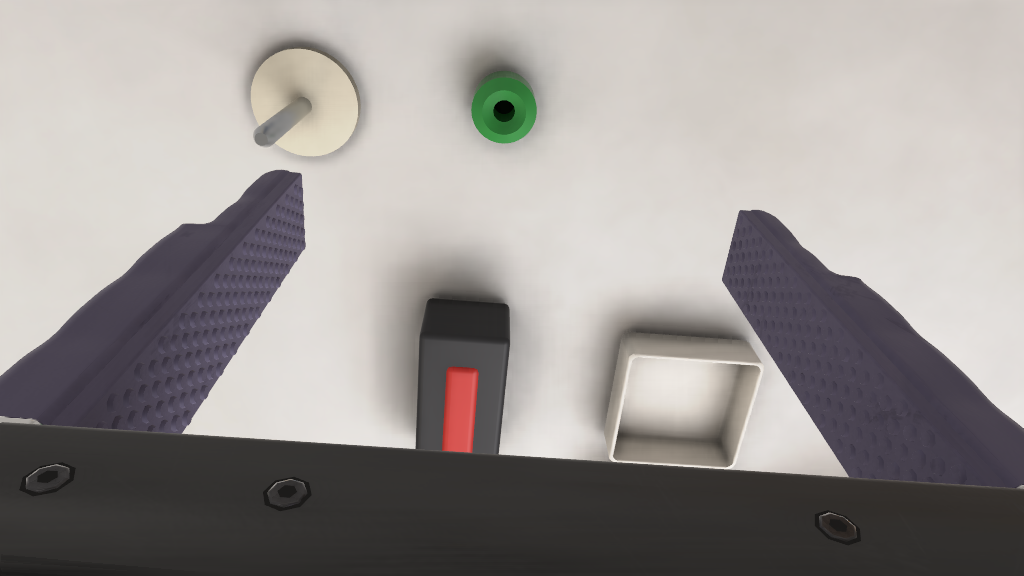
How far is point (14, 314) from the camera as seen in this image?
0.455m

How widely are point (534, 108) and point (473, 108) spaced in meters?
0.033

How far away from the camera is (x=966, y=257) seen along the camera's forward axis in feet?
1.457

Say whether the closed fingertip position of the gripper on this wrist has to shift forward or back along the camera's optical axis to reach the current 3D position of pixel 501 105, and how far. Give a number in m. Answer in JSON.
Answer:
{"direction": "forward", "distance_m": 0.188}

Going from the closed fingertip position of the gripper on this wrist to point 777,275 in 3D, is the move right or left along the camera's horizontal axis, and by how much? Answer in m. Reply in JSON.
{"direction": "right", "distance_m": 0.065}

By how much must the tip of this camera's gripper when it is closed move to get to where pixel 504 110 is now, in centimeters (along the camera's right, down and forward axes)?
(-0.7, -8.5, 18.9)

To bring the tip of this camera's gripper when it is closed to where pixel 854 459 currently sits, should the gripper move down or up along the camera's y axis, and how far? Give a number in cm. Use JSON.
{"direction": "down", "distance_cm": 5.2}

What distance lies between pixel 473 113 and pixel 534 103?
0.111 feet

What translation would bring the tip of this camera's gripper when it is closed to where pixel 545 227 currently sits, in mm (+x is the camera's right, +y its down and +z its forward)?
(19, -20, 224)

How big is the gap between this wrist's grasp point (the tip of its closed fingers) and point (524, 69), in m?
0.210

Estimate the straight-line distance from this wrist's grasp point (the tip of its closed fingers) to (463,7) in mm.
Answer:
216

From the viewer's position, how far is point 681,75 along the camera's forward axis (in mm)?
391

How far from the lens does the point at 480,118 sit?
37.5 centimetres

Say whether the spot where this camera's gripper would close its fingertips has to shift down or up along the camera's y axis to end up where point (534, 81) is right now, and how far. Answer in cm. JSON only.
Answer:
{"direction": "up", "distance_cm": 10.0}

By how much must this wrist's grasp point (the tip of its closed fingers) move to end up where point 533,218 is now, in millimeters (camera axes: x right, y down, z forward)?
(11, -25, 221)

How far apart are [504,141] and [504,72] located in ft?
0.126

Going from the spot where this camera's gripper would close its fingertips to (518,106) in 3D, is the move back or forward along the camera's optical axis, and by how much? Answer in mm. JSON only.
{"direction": "forward", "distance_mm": 167}

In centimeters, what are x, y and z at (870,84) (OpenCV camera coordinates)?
(20.6, -11.7, 39.4)

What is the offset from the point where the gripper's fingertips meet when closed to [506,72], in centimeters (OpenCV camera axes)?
(-0.6, -10.3, 17.6)

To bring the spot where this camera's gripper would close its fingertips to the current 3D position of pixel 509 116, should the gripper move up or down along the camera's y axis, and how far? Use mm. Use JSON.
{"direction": "up", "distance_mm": 79}
